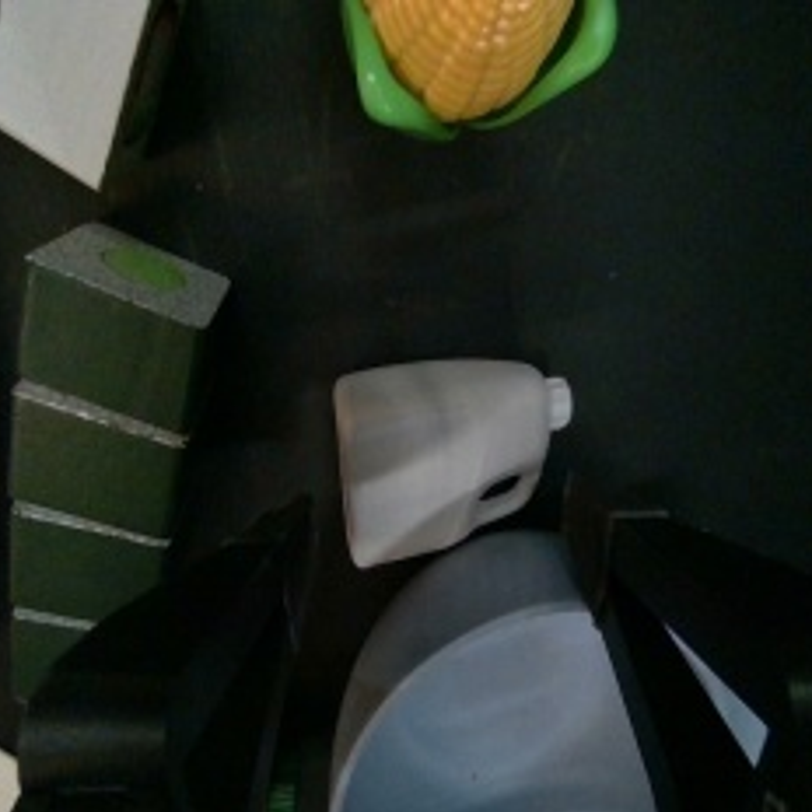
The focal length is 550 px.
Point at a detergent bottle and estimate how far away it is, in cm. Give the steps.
Pixel: (446, 463)
Endpoints: (342, 470), (548, 449)
Apparent size = √((548 − 342)² + (470 − 449)²) = 207 px
Actual size ≈ 6.1 cm
Distance from the camera = focal length × actual size ÷ apparent size = 550 × 6.1 ÷ 207 = 16.2 cm
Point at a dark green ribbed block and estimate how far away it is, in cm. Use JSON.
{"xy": [106, 439], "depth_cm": 12.4}
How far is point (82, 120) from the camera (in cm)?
10.3
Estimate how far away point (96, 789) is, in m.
0.07
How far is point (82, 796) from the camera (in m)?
0.07
